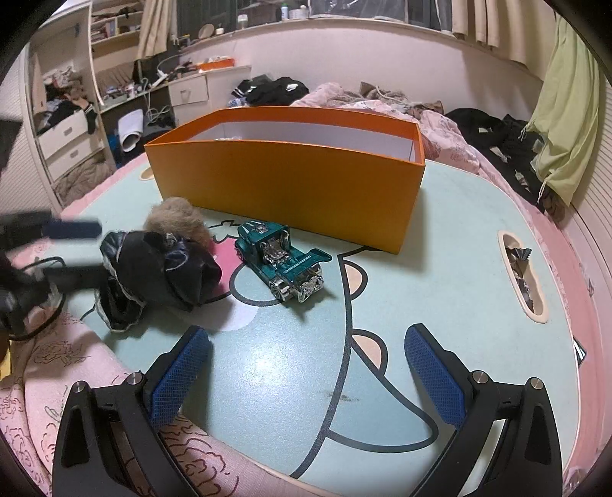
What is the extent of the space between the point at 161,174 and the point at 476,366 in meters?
0.299

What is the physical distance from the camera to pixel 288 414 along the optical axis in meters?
0.090

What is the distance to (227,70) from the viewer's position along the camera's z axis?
1.057 m

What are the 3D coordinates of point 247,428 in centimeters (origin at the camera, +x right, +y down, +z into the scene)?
(-2.6, 7.6, 8.5)

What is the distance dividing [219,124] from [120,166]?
1.735m

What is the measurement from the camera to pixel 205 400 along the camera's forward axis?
93 millimetres

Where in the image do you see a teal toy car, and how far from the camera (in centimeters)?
(283, 260), 13.6 centimeters

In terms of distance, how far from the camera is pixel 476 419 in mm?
43

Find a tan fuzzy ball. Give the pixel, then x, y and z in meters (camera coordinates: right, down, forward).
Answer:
(178,220), at (-0.090, -0.028, 0.148)

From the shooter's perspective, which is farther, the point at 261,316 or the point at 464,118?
the point at 464,118

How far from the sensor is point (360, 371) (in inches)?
4.11

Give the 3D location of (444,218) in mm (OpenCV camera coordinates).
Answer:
(129, -38, 189)

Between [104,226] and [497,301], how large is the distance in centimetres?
38.7

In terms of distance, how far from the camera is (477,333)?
0.111 meters

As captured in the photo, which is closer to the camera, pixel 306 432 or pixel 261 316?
pixel 306 432

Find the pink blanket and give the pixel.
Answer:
(49, 367)

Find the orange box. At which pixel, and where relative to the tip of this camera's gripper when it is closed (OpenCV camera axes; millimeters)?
[287,183], offset (-14, -88, 24)

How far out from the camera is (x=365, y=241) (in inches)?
6.38

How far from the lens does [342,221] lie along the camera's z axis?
0.158m

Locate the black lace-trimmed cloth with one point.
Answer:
[160,267]

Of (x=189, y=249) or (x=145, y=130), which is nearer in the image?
(x=189, y=249)

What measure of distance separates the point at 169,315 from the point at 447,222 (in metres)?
0.233

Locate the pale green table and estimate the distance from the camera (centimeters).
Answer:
[451, 244], 16.5 centimeters
